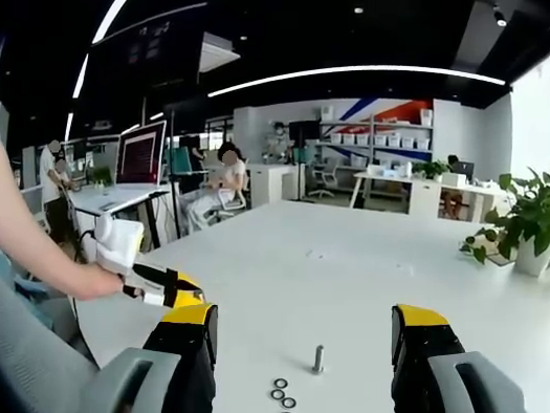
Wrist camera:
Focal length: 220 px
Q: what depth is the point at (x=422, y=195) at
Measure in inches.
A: 96.6
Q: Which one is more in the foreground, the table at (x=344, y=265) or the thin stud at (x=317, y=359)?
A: thin stud
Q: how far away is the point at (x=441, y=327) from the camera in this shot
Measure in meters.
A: 0.063
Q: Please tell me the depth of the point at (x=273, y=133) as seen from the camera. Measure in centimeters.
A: 586.6
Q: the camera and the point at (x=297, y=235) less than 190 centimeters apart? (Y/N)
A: Y
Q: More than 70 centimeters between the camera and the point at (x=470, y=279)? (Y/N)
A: N
